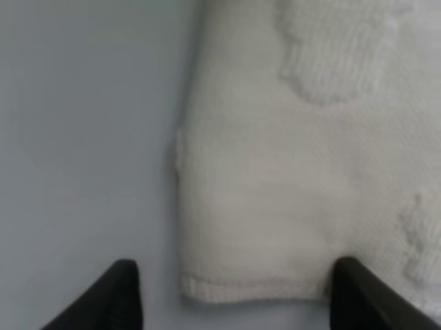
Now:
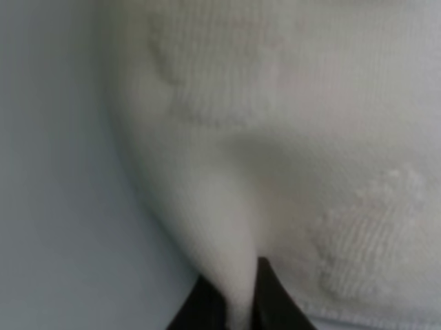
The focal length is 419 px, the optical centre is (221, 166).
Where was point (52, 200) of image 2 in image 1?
[62, 86]
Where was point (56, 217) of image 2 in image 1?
[63, 107]
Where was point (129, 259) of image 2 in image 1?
[138, 170]
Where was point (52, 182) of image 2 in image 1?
[64, 65]
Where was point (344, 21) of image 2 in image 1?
out of view
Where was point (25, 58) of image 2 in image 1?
out of view
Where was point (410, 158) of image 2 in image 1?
out of view
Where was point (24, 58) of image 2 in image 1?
out of view
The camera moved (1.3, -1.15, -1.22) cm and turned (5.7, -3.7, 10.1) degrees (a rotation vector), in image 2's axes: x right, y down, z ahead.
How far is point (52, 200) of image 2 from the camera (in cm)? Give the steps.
Same point in image 1: (62, 86)
Lens distortion: small
Corrected for the turn = (62, 86) rotated by (-5.7, 3.7, -10.1) degrees = (86, 155)
Shift in y = 155 - 200 = -45 px
Pixels from centre = 155 - 166 = -11 px
Depth = (focal length * move down - pixels from centre * move ahead) / shift = (419 * (-1.15) - (-11) * (-1.22)) / (-45) = (-481.85 - 13.42) / (-45) = -495.27 / (-45) = 11.0 cm
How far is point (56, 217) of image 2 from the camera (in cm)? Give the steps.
Same point in image 1: (63, 107)
Lens distortion: small
Corrected for the turn = (63, 107) rotated by (-5.7, 3.7, -10.1) degrees = (90, 175)
Shift in y = 175 - 217 = -42 px
Pixels from centre = 175 - 166 = 9 px
Depth = (focal length * move down - pixels from centre * move ahead) / shift = (419 * (-1.15) - 9 * (-1.22)) / (-42) = (-481.85 - (-10.98)) / (-42) = -470.87 / (-42) = 11.2 cm
